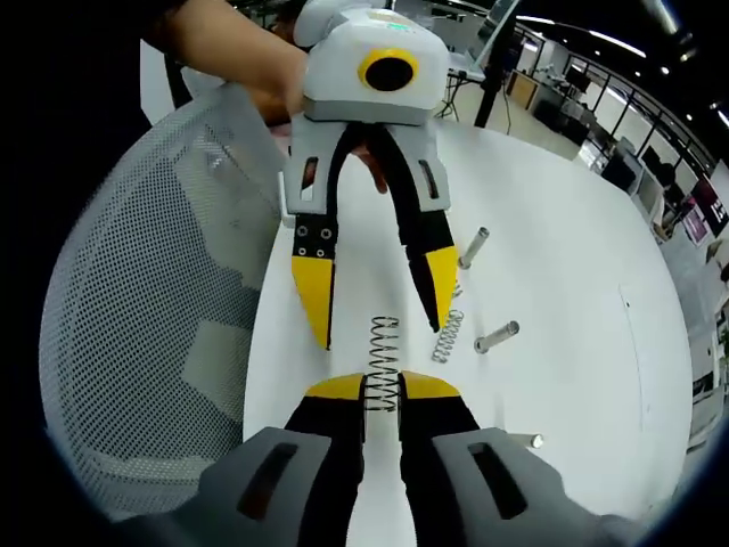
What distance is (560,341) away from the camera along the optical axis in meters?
0.217

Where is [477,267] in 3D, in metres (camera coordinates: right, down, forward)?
(0.120, -0.003, 0.261)

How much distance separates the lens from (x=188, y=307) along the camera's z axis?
167 mm

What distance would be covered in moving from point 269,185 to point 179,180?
0.437ft

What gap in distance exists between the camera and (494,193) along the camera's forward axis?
1.138ft

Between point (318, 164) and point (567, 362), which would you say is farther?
point (567, 362)

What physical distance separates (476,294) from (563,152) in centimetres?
406.7

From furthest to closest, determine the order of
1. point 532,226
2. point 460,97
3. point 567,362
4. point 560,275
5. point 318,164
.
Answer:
1. point 460,97
2. point 532,226
3. point 560,275
4. point 567,362
5. point 318,164

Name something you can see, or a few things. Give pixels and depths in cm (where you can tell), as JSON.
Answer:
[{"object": "mesh chair", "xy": [158, 296]}, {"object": "white table", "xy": [570, 206], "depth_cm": 37.4}, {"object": "loose spring", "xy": [449, 336], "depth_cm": 21.4}]

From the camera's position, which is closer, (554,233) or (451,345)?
(451,345)

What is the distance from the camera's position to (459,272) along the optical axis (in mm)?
255

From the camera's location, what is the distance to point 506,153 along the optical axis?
0.443m

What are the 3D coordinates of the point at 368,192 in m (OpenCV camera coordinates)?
(-0.007, -0.104, 0.312)

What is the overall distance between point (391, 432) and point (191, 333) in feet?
0.631

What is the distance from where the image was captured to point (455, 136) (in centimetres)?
44.6

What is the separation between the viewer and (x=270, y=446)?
0.049 meters

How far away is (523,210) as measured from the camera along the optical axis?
1.098 feet

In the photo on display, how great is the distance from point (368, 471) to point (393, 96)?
25.5 cm
